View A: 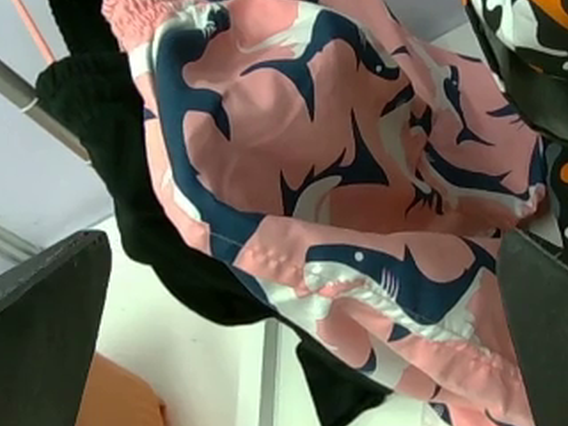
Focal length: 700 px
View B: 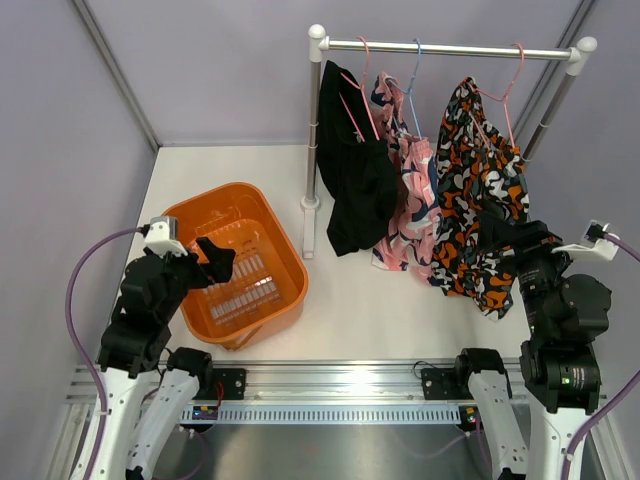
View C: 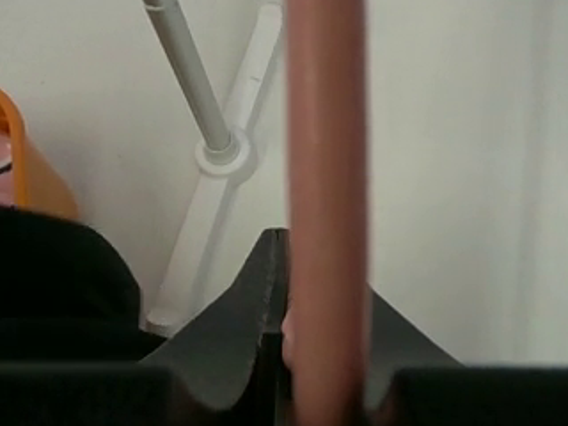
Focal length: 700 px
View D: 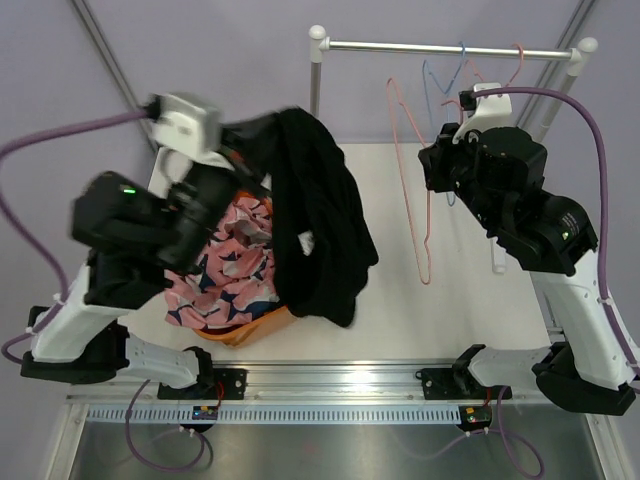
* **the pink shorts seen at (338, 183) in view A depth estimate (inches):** 13.8
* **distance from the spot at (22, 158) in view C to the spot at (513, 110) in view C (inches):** 17.8
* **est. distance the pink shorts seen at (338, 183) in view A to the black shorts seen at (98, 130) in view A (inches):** 5.0
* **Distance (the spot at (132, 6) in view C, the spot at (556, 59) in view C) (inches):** 19.0
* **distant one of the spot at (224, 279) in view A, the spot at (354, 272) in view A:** spot at (224, 279) in view A
